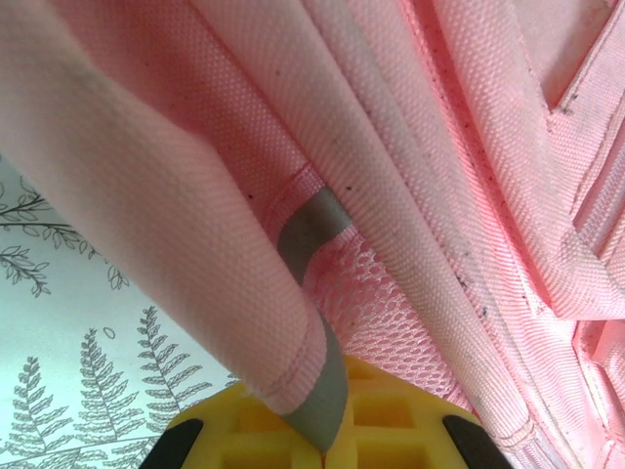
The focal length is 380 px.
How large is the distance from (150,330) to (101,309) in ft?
0.063

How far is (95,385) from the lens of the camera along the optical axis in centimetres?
13.2

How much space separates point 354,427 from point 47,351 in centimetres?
11.2

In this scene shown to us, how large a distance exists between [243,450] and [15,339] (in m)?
0.102

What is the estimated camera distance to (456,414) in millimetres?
63

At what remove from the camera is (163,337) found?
14.3 cm

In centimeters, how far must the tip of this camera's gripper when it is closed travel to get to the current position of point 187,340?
7.7

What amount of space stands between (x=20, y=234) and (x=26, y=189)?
14 mm

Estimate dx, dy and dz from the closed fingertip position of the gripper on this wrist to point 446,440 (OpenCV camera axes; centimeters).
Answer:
(1.8, -0.4, -3.7)

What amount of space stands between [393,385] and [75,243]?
0.357ft

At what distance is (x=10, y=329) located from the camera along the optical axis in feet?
0.381

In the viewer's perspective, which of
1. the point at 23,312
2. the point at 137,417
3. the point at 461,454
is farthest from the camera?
the point at 137,417

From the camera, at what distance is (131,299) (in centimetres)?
13.5

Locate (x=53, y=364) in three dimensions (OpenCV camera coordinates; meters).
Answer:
(-0.087, 0.043, 0.124)

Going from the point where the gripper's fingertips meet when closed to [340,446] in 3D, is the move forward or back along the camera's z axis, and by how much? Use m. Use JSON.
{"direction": "back", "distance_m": 0.038}

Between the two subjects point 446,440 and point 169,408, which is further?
point 169,408

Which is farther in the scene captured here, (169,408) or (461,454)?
(169,408)

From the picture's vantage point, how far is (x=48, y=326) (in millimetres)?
122

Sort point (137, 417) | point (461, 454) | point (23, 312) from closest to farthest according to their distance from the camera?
1. point (461, 454)
2. point (23, 312)
3. point (137, 417)

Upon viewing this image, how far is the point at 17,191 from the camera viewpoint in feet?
0.368

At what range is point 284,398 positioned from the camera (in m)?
0.058

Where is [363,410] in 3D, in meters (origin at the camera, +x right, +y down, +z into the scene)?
(0.009, 0.033, 0.070)

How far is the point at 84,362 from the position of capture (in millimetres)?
129

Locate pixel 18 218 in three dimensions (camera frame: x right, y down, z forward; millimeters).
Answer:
(-90, -5, 113)

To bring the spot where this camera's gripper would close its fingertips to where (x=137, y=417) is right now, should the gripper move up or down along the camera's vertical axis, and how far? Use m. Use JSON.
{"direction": "down", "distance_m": 0.035}

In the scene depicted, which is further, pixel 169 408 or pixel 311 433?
pixel 169 408
